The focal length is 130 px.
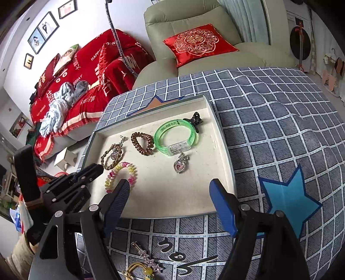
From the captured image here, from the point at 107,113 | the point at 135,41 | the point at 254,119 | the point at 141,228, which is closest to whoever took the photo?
the point at 141,228

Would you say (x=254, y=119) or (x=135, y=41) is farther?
(x=135, y=41)

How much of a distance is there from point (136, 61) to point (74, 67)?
3.009 ft

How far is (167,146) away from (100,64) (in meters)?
1.049

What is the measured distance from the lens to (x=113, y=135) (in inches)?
12.93

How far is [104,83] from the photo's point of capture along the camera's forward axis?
750 millimetres

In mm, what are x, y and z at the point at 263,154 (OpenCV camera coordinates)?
(148, 12, 170)

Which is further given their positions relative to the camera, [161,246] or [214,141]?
[214,141]

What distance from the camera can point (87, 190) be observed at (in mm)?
142

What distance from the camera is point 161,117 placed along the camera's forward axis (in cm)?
28.8

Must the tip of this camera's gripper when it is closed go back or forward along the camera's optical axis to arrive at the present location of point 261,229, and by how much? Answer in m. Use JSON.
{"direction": "back", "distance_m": 0.072}

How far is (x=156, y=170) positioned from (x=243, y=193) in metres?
0.144

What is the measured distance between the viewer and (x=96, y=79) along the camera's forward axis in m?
1.220

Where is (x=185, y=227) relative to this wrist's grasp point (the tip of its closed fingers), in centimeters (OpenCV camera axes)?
(2.1, 7.3, 2.8)

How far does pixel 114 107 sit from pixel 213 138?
1.193 feet

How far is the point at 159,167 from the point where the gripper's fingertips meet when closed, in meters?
0.095

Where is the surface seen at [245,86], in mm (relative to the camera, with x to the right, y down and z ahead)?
(191, -151, 263)

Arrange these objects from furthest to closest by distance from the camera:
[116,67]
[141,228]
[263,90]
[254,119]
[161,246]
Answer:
[116,67] → [263,90] → [254,119] → [141,228] → [161,246]

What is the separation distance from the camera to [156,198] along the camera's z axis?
19.4cm

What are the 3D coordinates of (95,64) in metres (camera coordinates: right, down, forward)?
(-0.849, -0.951, 1.129)

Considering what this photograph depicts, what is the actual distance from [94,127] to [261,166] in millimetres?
1299

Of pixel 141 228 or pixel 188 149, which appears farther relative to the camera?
pixel 188 149

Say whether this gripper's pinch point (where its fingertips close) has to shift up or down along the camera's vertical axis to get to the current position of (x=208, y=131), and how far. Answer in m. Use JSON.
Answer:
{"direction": "up", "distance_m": 0.066}

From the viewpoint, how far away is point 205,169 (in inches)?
7.66

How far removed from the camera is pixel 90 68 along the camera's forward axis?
1.152 meters

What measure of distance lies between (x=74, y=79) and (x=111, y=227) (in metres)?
1.859

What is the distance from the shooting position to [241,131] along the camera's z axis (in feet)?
0.680
